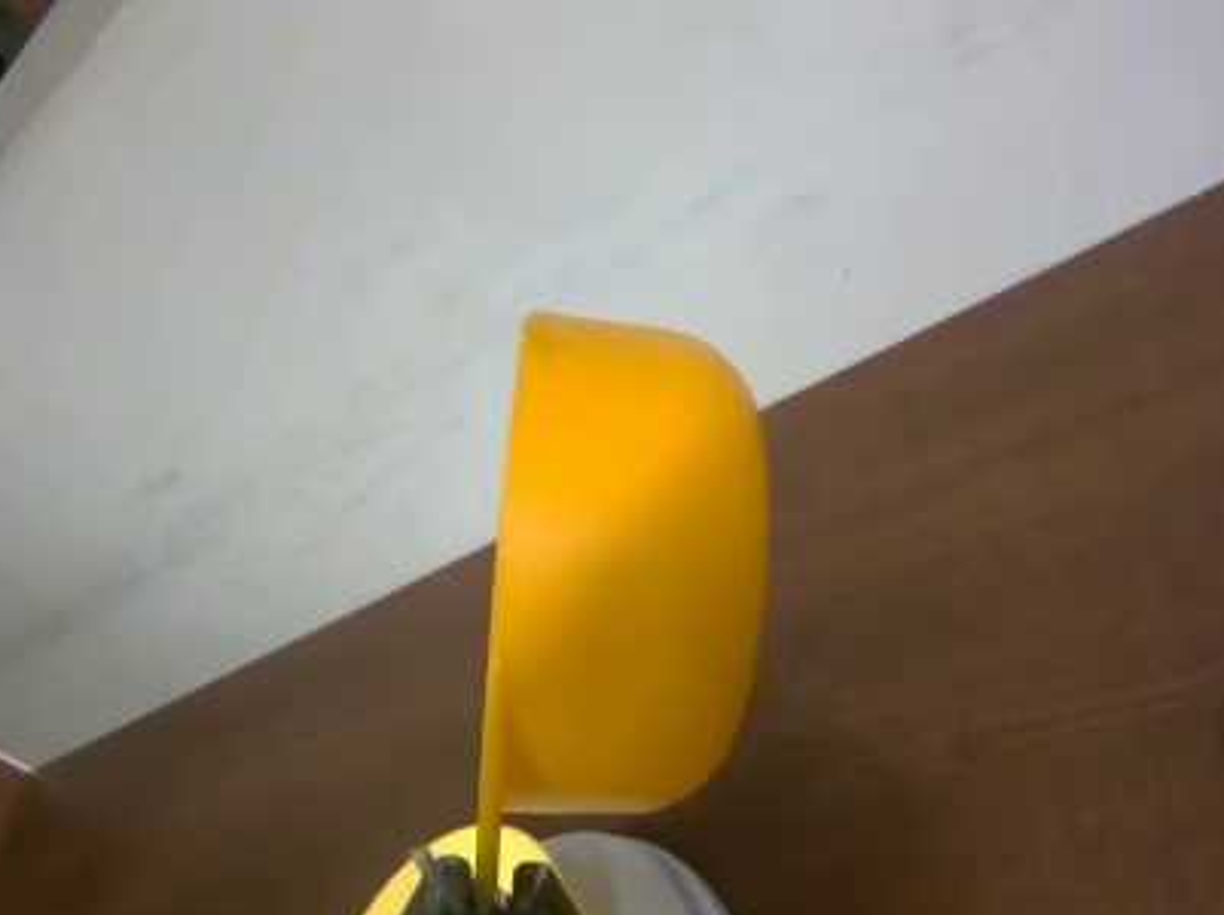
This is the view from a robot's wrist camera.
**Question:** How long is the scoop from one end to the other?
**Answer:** 5.5 cm

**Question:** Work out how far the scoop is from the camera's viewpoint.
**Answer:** 10.1 cm

